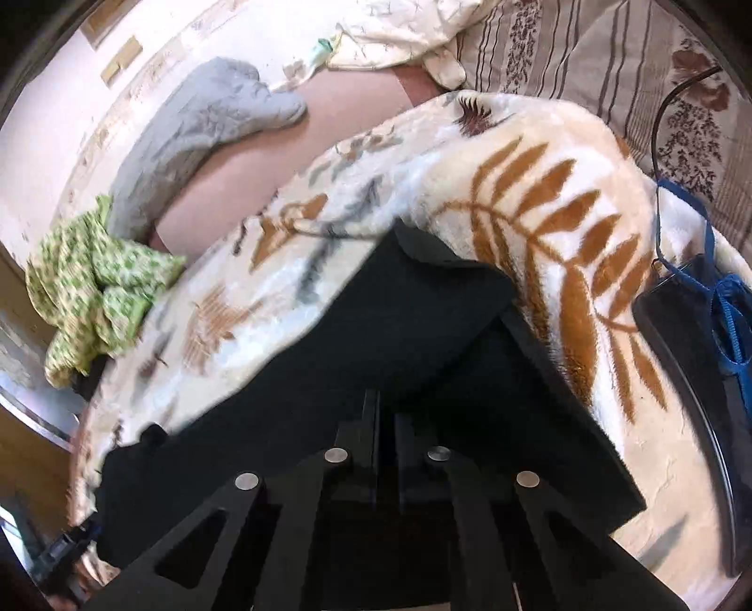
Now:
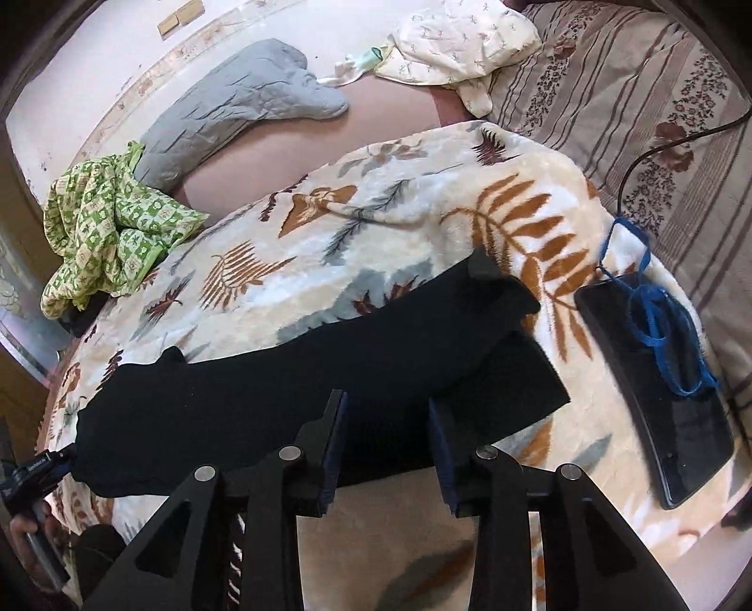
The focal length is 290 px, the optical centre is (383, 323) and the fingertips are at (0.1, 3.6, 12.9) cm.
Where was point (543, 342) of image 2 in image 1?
[605, 401]
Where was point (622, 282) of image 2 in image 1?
[687, 276]
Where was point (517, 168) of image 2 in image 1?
[519, 129]
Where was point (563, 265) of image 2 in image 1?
[612, 265]
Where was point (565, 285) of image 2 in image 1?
[619, 296]
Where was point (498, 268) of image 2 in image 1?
[521, 286]
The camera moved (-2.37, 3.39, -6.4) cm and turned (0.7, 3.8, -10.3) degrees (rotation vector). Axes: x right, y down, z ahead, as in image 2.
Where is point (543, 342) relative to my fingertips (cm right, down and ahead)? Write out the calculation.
Match in image 1: (605, 401)
Lens distortion: too large to triangulate
Depth by eye ≈ 14.4 cm
Right of the camera ≈ 8.9 cm
Down from the camera ≈ 1.0 cm
From the fingertips = (right, down, depth) − fingertips = (8.9, 1.0, 14.4) − (0.1, 3.6, 12.9) = (8.8, -2.6, 1.5) cm
Is that point where the fingertips would close? no
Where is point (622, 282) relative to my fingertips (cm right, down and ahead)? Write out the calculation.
Match in image 1: (687, 276)
Lens distortion: too large to triangulate
Depth by eye ≈ 15.0 cm
Right of the camera ≈ 16.7 cm
Down from the camera ≈ -2.9 cm
From the fingertips = (right, down, depth) − fingertips = (16.7, -2.9, 15.0) − (0.1, 3.6, 12.9) = (16.6, -6.5, 2.1) cm
Is that point where the fingertips would close? no
